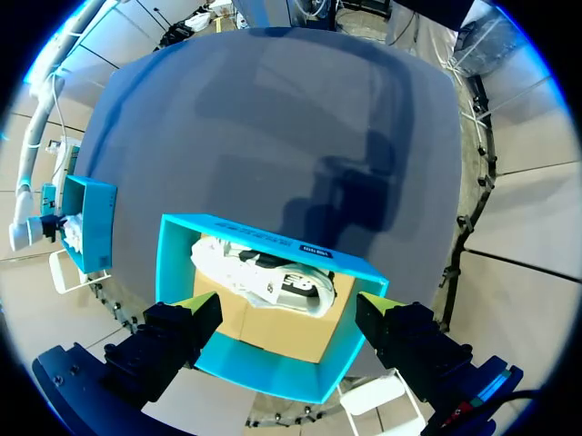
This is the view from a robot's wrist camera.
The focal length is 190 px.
<question>For this image, is the camera closer to the point at <245, 163> or not, when compared with the point at <339, 361>?
A) No
B) Yes</question>
<answer>A</answer>
<question>Where along the depth axis is the point at <277, 148>, counting from the camera?
A) 391 millimetres
B) 261 millimetres
C) 116 millimetres
D) 174 millimetres</question>
<answer>A</answer>
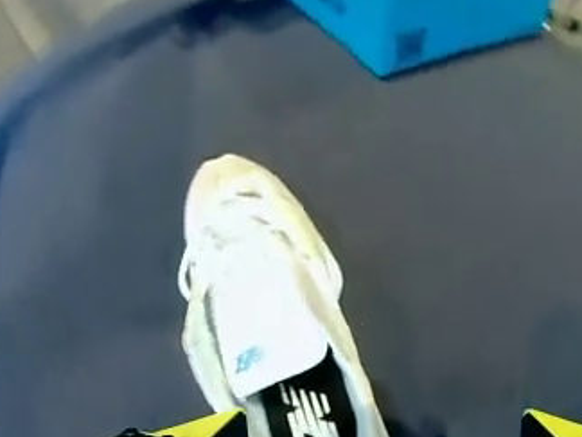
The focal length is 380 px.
<question>For this image, is the camera closer to the point at <496, 74> or not, when compared with the point at <281, 8>?
A) No
B) Yes</question>
<answer>B</answer>
<question>Where along the depth axis is the point at <191, 160>, counting from the camera?
A) 119 millimetres
B) 266 millimetres
C) 398 millimetres
D) 177 millimetres</question>
<answer>C</answer>
